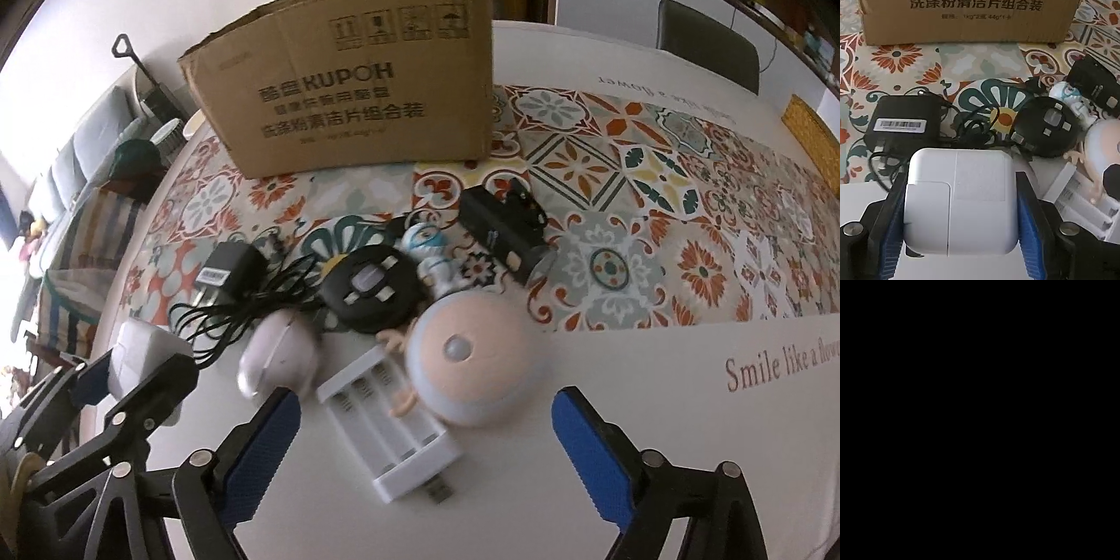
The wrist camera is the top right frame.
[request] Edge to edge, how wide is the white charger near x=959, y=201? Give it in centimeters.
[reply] 4.1
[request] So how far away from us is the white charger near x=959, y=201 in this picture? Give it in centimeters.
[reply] 9.3
